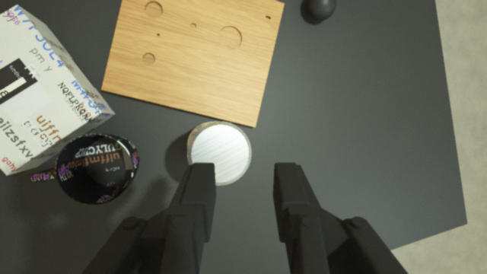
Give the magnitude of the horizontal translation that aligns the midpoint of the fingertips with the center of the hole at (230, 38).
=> 14.7 cm
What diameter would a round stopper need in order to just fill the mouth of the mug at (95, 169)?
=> 7.6 cm
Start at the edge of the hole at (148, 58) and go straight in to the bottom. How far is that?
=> 0.6 cm
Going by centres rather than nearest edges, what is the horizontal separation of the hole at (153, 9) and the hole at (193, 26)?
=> 5.3 cm
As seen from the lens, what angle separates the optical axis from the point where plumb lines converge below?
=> 12 degrees
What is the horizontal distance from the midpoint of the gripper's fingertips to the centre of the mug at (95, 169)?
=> 12.5 cm
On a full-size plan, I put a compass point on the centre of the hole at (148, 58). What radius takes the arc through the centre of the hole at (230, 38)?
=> 11.3 cm
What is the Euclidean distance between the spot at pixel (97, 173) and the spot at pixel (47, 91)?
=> 11.8 cm
